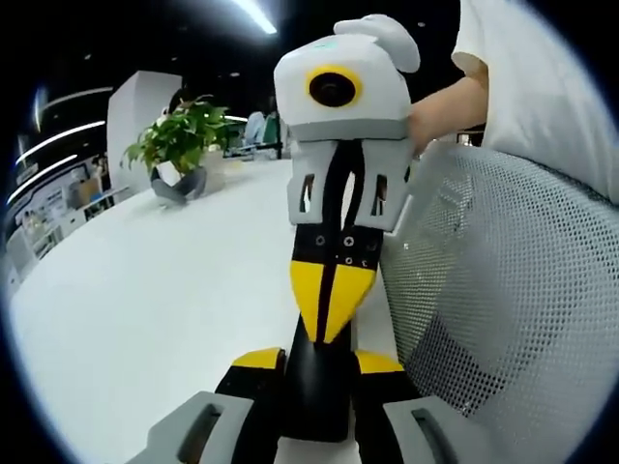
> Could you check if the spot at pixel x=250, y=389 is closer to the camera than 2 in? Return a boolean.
false
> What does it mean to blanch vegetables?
Boil them briefly, then cool them quickly
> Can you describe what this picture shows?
A wide-angle view in a large indoor room shows two grippers with yellow tips meeting around a black object, with a white tabletop, a grey mesh surface and a leafy plant nearby.
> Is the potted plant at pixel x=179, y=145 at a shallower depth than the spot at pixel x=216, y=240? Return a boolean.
false
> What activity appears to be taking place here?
Passing a black object between two grippers
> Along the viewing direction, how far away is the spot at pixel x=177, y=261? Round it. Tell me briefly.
Roughly 9 in.
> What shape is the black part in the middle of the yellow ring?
It is round.
